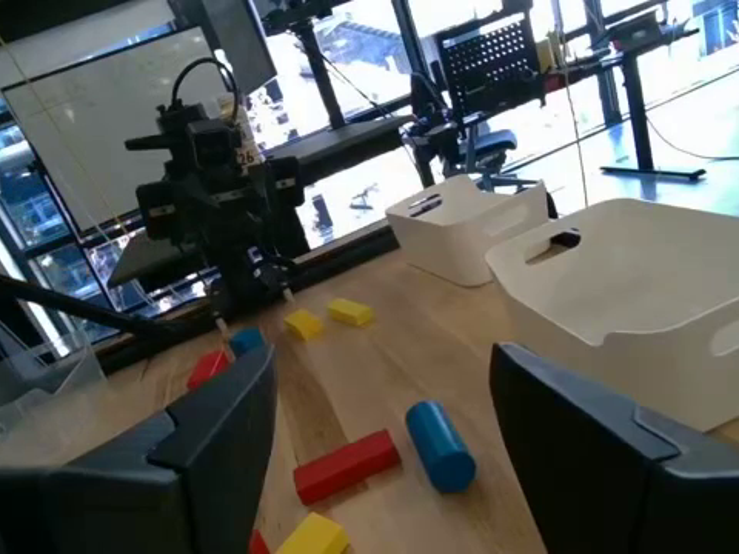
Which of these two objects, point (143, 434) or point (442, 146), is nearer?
point (143, 434)

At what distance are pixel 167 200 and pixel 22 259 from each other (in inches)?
129.03

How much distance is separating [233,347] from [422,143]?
219.8cm

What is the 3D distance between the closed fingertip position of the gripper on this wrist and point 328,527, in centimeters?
23.8

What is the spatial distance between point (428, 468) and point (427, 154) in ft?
8.314

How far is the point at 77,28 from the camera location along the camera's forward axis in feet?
9.407

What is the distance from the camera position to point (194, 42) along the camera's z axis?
2.895m

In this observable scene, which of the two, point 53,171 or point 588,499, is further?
point 53,171

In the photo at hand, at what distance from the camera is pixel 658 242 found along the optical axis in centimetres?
42.4

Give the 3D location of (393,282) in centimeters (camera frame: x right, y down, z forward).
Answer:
(3.1, 0.7, 67.1)

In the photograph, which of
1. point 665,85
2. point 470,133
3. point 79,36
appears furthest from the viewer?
point 665,85

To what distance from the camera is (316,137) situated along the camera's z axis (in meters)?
1.419

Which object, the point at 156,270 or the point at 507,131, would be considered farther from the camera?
the point at 507,131

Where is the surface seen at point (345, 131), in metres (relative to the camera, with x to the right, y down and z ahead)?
(-0.065, -0.392, 1.345)

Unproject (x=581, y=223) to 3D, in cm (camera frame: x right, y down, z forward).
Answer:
(18.8, -4.8, 45.5)

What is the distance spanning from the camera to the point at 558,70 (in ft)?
8.423

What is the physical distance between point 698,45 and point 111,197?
4405 mm

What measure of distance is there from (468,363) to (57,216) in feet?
11.314

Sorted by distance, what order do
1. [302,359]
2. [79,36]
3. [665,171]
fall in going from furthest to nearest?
[665,171] → [79,36] → [302,359]

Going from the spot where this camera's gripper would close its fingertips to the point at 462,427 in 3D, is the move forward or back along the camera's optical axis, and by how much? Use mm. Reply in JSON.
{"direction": "forward", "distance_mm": 266}

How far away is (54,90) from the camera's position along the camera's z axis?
2.658 meters

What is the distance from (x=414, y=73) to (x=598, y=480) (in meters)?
3.595

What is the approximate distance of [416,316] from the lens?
56.0cm

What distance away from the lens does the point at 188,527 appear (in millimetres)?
60

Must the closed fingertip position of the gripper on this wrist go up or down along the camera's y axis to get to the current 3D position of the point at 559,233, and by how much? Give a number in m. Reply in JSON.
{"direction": "up", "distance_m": 0.058}

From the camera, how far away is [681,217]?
1.278 feet

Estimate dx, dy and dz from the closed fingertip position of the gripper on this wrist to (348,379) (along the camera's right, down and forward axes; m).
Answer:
(-0.025, 0.081, 0.376)
